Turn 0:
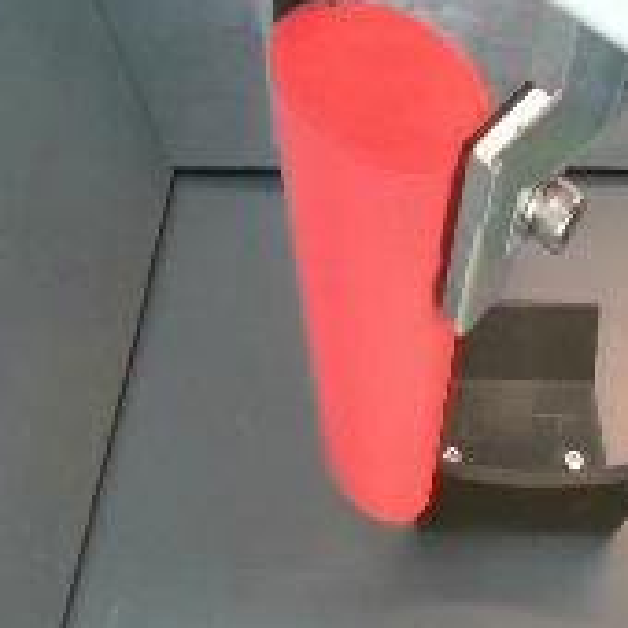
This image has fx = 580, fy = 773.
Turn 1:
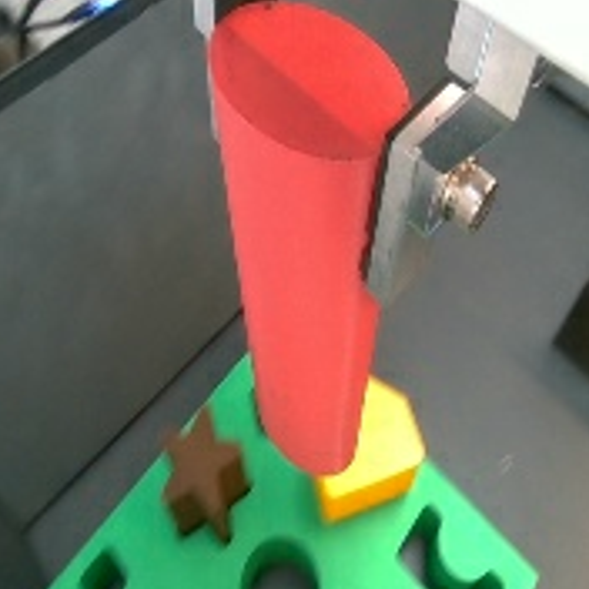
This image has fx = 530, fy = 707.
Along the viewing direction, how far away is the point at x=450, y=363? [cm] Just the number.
46.7

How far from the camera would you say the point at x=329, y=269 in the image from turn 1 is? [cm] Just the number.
14.5

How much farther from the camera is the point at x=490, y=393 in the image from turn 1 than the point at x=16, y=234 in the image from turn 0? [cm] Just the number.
6.9

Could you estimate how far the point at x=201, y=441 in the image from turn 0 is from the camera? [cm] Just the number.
39.7

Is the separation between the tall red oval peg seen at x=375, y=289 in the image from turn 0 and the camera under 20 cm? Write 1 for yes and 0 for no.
1

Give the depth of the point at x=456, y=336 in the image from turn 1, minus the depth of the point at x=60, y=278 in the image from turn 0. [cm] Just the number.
7.8

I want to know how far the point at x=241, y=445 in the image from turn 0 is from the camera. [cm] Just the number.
39.2

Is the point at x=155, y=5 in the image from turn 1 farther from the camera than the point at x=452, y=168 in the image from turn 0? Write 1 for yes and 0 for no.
1

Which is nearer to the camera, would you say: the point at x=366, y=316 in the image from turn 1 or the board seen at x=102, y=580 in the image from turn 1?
point at x=366, y=316 in the image from turn 1

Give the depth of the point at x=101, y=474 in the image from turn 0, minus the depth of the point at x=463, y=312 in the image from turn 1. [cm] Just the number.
-9.6

